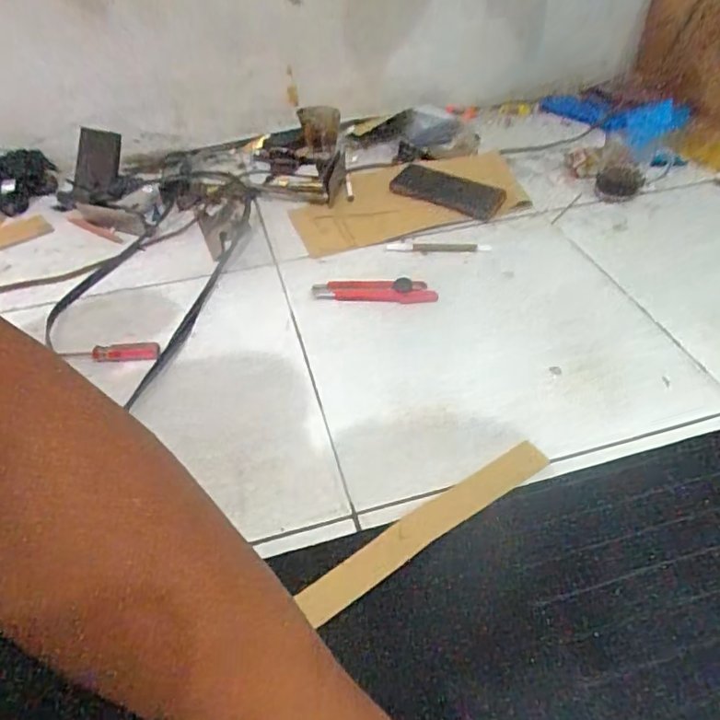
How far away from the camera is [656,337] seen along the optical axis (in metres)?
0.618

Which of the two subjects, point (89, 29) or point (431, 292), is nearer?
point (431, 292)

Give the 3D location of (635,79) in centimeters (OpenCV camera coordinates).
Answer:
(46.4, -47.2, 92.2)

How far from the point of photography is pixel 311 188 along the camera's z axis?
0.877 m

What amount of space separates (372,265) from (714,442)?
42.5cm

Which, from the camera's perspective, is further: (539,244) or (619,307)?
(539,244)

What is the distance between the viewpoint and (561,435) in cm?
53.0

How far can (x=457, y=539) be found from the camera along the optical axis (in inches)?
17.40

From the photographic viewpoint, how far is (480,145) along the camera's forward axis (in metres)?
0.902

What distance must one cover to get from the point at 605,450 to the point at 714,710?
20.7 centimetres

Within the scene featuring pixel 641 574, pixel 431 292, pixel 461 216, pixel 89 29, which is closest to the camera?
pixel 641 574

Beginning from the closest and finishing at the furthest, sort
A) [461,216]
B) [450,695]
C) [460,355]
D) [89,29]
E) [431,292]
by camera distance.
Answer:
[450,695], [460,355], [431,292], [461,216], [89,29]

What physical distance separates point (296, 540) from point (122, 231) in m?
0.580

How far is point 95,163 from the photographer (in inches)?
36.15

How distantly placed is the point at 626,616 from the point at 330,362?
0.366 metres

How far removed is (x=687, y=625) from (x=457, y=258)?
47.7 centimetres

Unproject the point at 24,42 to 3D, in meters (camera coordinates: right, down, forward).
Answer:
(-0.493, -0.466, 0.805)

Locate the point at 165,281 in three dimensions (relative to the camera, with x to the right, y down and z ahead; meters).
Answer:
(-0.258, -0.104, 0.727)

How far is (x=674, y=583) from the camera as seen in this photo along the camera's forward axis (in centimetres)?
42.5

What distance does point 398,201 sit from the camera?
827 mm

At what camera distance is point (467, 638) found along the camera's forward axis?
40.2 centimetres

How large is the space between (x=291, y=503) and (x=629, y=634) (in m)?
0.284

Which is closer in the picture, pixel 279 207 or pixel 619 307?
pixel 619 307
